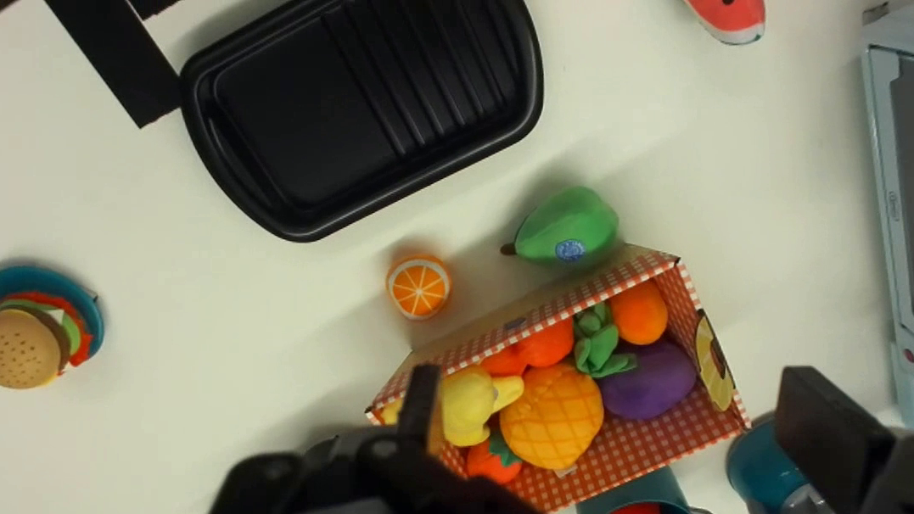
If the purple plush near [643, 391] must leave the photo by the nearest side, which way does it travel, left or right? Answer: right
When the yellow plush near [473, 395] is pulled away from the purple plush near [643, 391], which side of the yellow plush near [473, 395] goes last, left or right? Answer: right
